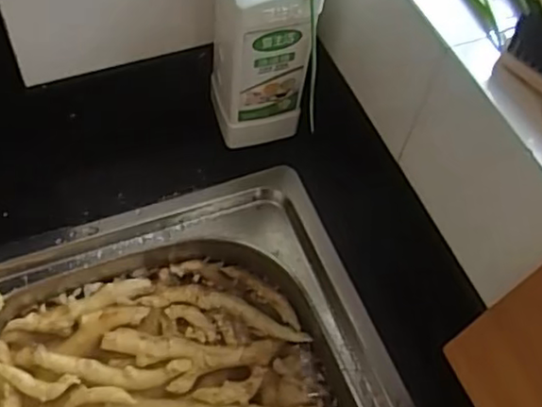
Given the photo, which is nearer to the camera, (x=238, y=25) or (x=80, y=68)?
(x=238, y=25)

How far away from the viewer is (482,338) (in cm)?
44.7

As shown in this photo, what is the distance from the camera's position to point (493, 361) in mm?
444

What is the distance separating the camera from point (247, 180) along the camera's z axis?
0.647 metres

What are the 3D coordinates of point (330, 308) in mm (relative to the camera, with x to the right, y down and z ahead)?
(53, 95, 619)

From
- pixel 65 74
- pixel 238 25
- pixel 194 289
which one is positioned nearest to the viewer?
pixel 238 25

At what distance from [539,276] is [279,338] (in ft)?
0.929

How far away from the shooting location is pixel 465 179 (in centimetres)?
49.5

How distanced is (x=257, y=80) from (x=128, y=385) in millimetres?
296

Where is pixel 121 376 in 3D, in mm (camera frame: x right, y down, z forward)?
(-136, 155, 591)

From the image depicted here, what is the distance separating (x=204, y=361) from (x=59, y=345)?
0.137 metres

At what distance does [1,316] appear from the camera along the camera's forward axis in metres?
0.597

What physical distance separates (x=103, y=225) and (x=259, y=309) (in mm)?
170

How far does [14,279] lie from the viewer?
576mm

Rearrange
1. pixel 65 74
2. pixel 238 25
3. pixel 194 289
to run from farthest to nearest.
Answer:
pixel 194 289
pixel 65 74
pixel 238 25

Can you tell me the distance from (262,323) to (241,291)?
37mm

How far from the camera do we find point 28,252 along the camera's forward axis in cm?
58.0

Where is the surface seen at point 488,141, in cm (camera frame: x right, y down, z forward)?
(15.0, -4.4, 46.3)

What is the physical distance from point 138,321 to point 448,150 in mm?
322

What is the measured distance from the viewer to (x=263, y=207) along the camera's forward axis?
643 millimetres

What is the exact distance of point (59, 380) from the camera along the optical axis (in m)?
0.580

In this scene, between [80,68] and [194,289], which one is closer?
[80,68]
